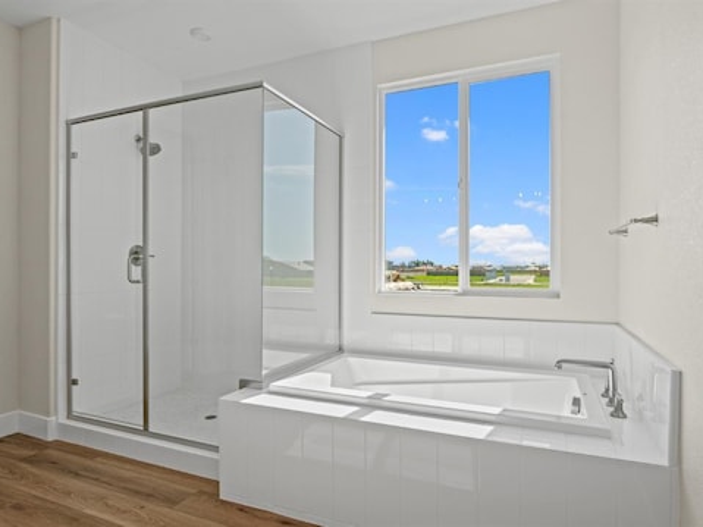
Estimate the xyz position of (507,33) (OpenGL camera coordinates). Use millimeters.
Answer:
(872, 1291, -2764)

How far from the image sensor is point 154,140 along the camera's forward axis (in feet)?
9.11

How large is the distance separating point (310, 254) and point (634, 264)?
5.42ft

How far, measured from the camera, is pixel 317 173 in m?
2.95

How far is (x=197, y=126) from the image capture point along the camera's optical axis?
2.70 meters

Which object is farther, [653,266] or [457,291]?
[457,291]

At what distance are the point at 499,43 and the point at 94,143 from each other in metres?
2.43

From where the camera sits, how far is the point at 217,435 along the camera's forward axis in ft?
7.88

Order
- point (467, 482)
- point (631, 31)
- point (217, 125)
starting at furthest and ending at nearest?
point (217, 125)
point (631, 31)
point (467, 482)

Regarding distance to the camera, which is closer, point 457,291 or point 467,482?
point 467,482

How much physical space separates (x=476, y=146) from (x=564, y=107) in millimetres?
511

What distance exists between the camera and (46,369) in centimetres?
289

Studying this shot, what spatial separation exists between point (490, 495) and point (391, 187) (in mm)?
1937

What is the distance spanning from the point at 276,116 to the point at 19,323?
204 cm

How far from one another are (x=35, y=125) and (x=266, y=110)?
152 cm

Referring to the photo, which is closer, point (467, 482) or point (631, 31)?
point (467, 482)

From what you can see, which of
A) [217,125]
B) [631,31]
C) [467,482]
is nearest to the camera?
[467,482]

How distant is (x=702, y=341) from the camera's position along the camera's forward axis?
131 centimetres

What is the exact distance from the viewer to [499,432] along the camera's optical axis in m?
1.77

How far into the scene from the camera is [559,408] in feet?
8.04

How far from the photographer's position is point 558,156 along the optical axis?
8.89ft

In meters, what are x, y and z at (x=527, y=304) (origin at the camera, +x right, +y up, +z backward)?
(0.98, -0.23, -2.74)

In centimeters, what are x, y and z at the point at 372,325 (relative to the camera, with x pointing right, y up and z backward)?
(13, -38, -306)
